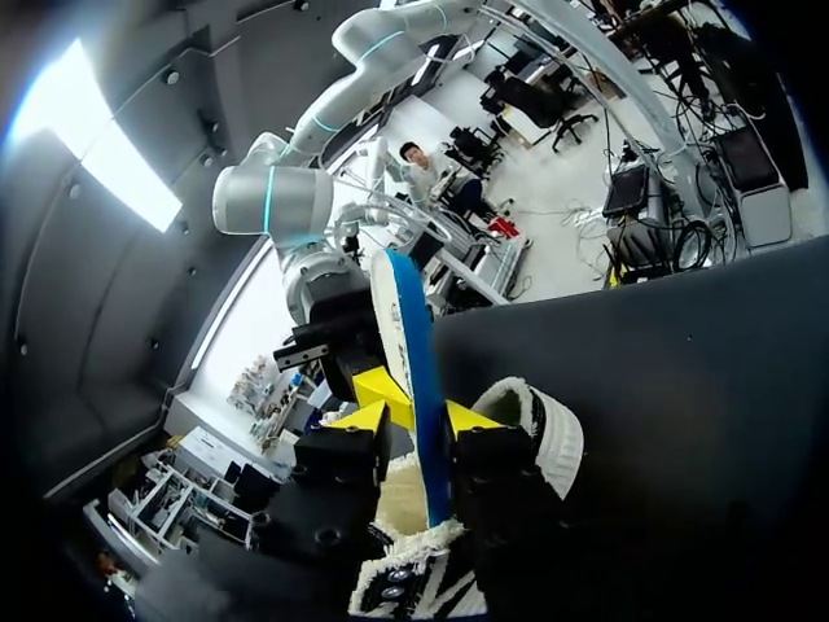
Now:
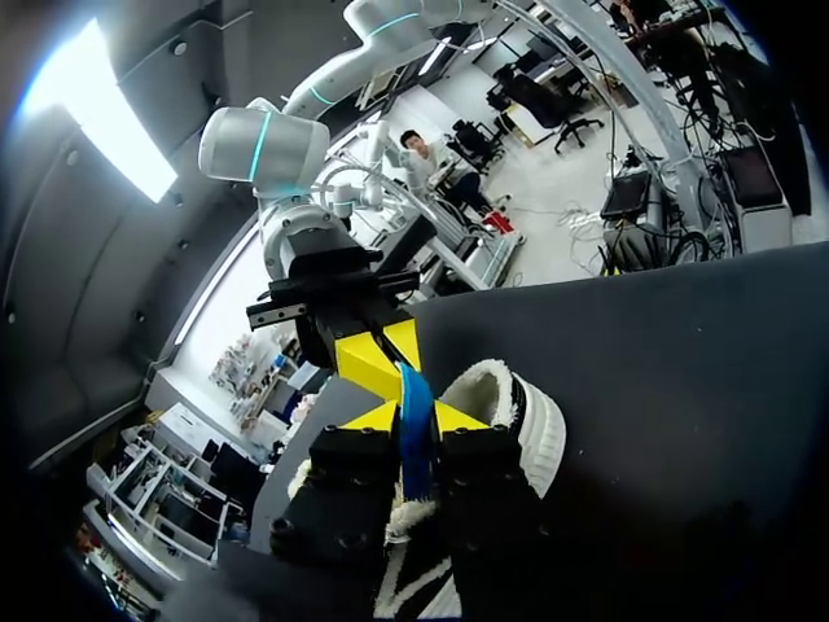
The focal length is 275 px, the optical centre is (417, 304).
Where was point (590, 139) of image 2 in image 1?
[586, 134]
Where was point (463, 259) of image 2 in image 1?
[471, 268]
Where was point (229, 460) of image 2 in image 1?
[253, 481]
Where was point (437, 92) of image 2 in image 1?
[431, 101]
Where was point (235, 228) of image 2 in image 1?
[243, 251]
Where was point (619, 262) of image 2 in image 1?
[625, 258]
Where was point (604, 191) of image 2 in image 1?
[604, 187]
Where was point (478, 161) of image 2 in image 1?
[478, 166]
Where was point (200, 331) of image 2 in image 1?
[215, 354]
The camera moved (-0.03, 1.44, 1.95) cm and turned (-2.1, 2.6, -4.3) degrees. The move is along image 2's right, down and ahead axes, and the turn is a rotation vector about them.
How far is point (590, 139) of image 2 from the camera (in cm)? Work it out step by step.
Match in image 1: (586, 134)
Lens distortion: too large to triangulate
Depth by eye ≈ 200.3 cm
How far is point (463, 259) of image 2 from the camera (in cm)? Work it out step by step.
Match in image 1: (471, 268)
Lens distortion: small
Corrected for the turn = (471, 268) rotated by (2.1, -2.6, 4.3) degrees = (461, 262)
Shift in y = 262 - 259 = 3 px, too small to triangulate
Depth by eye ≈ 174.7 cm
